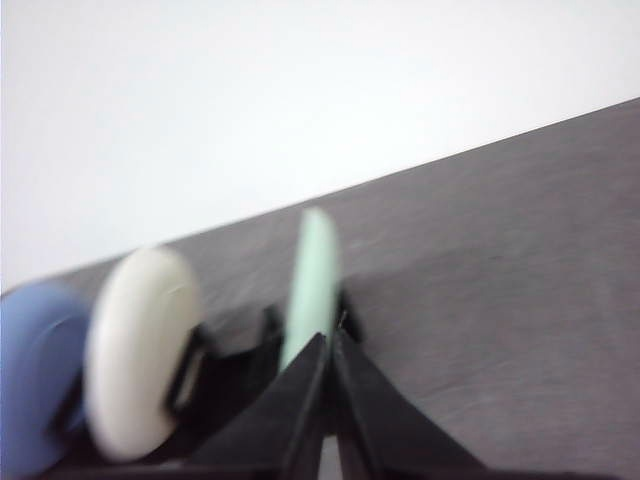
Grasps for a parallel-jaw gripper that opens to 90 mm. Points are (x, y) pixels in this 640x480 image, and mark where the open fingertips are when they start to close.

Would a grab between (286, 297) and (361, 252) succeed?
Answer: Yes

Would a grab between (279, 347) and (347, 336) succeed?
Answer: No

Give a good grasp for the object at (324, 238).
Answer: [[291, 293], [353, 282]]

